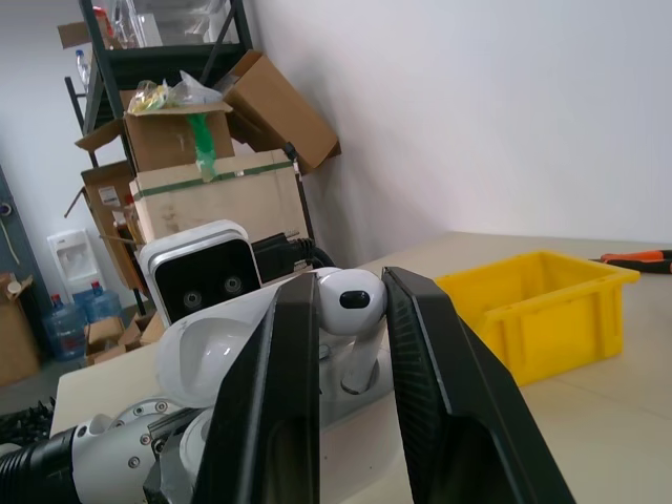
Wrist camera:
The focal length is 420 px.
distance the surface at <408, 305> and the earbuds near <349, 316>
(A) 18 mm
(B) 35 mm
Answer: A
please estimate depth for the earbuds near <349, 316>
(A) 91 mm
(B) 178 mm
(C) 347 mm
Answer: A
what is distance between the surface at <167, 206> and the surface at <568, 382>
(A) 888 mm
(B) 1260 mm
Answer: A
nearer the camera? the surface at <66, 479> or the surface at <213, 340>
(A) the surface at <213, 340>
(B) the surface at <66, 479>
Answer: A
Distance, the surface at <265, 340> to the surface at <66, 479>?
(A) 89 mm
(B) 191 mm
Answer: B
